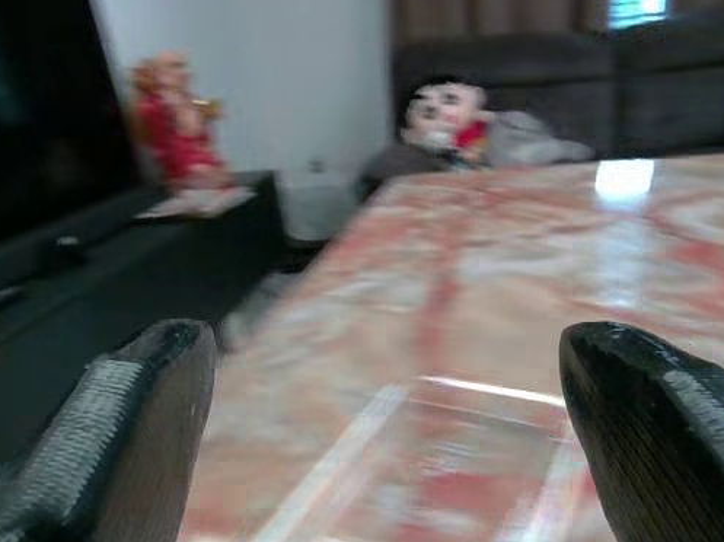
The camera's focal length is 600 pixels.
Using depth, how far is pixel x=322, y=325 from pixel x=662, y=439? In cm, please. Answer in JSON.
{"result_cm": 41.0}
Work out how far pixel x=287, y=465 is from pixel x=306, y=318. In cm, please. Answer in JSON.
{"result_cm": 18.7}
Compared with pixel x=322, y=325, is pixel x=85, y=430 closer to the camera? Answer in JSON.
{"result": true}
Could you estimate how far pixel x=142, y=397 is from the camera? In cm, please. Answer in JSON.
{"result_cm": 6.6}
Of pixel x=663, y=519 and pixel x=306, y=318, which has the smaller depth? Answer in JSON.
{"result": "pixel x=663, y=519"}
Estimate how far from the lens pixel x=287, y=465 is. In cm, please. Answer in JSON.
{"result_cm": 31.4}
